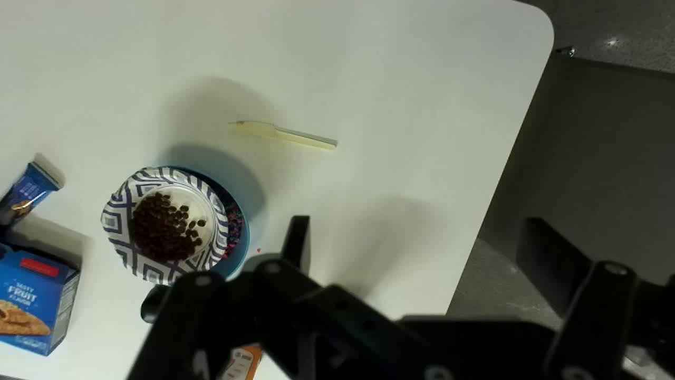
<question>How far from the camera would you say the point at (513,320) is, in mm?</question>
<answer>roughly 99 mm</answer>
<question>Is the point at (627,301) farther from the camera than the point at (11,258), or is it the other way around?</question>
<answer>the point at (11,258)</answer>
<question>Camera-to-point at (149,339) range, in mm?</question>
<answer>roughly 88 mm</answer>
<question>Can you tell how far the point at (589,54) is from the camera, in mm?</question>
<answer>roughly 1199 mm</answer>
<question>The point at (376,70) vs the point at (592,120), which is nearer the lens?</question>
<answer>the point at (376,70)</answer>
